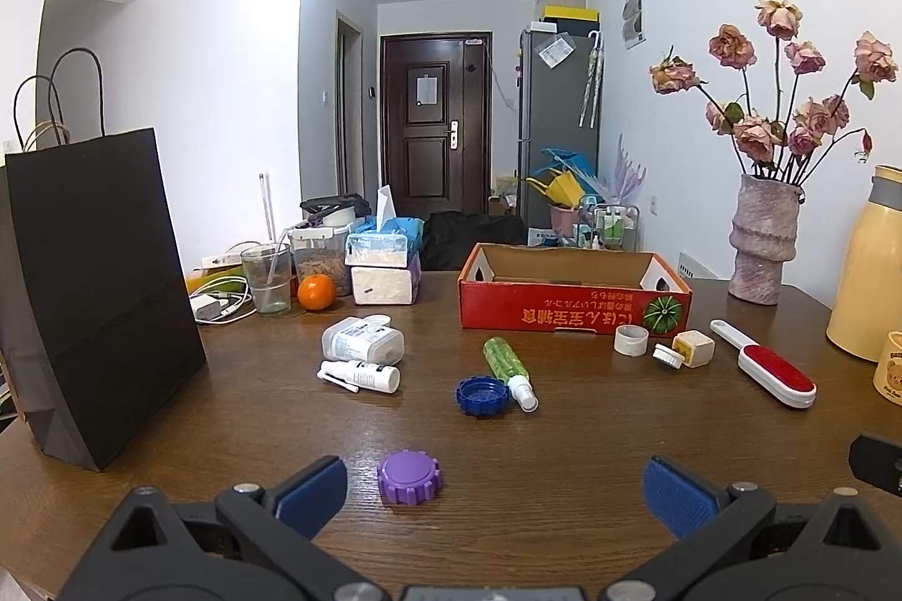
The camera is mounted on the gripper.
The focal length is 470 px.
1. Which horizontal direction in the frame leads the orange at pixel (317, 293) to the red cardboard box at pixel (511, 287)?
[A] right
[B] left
[A]
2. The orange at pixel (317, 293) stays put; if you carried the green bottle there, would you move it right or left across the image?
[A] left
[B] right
[A]
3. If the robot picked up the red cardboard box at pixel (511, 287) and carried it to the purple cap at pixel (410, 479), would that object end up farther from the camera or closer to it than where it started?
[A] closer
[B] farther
[A]
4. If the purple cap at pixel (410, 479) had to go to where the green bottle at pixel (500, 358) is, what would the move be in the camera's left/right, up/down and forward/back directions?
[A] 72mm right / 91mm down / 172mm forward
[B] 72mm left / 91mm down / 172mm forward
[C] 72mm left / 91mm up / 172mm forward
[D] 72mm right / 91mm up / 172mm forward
[D]
